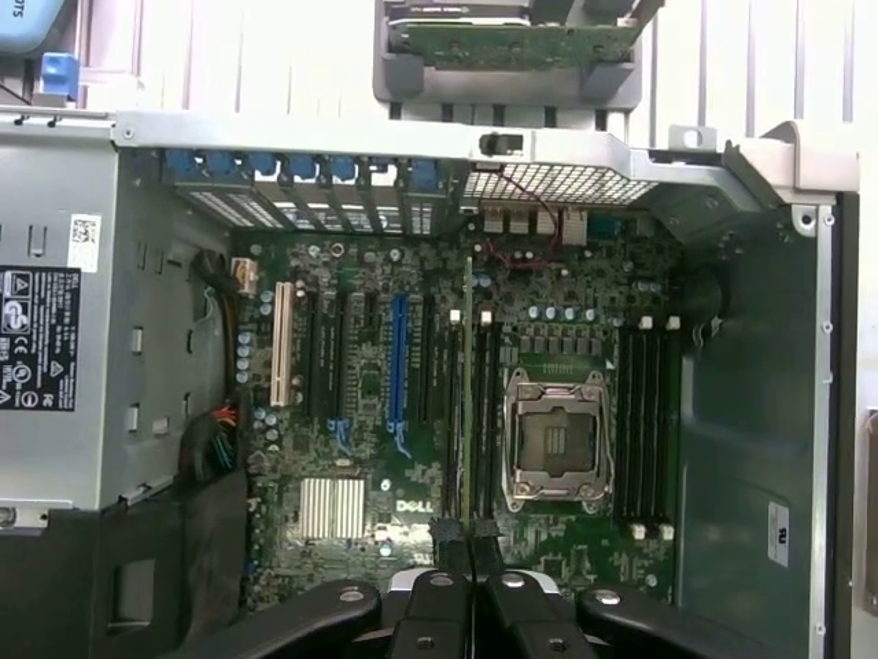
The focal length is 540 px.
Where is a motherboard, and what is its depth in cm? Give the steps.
Pixel: (486, 394)
Opposite edges: (251, 412), (675, 400)
Size in pixels = √((675 − 251)² + (412 − 400)²) = 424 px
Physical size ≈ 30.4 cm
Depth = focal length × physical size ÷ size in pixels = 540 × 30.4 ÷ 424 = 38.7 cm
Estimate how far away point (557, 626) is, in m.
0.08
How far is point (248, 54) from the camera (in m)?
0.41
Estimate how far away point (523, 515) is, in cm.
38.9
